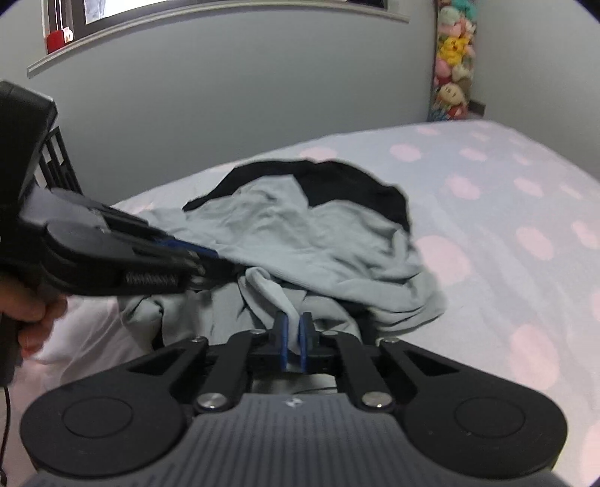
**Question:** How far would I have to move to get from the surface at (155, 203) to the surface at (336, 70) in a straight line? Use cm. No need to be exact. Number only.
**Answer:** 123

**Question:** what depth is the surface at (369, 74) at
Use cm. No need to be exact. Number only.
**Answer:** 126

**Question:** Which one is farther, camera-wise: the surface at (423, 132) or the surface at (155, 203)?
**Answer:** surface at (423, 132)

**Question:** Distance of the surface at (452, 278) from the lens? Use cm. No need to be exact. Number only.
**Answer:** 24

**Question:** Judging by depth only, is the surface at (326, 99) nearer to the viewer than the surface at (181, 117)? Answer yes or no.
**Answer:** No.

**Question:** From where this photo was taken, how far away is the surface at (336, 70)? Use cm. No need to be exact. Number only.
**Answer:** 118

